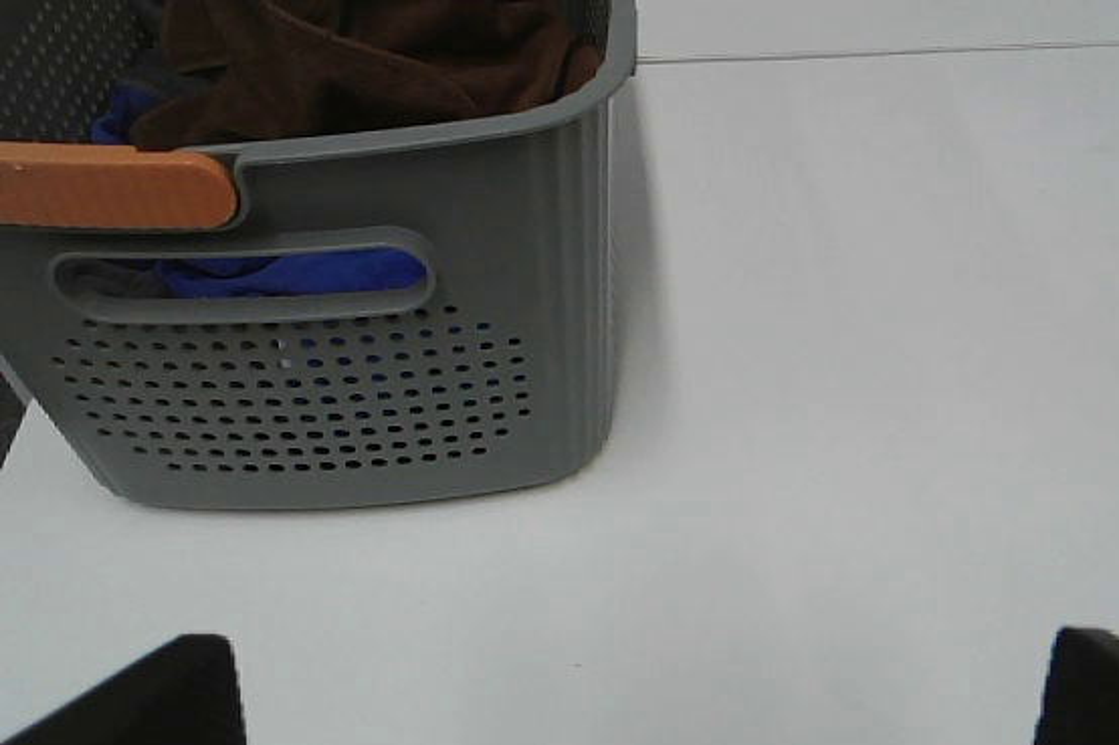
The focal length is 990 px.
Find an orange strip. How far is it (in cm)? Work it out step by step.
Position in the image: (112, 186)
Opposite edges: (117, 229), (120, 146)
Span in the image = √((120 − 117)² + (229 − 146)²) = 83 px
Physical span ≈ 2.4 cm
Distance from the camera = focal length × physical span / span in the image = 990 × 2.4 / 83 = 28.6 cm
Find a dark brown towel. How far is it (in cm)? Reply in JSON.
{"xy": [374, 61], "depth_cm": 42.9}
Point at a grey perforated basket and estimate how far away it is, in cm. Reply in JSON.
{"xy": [344, 404], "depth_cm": 37.8}
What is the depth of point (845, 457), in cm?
46.0
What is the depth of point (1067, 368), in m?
0.50
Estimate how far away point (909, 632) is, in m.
0.40
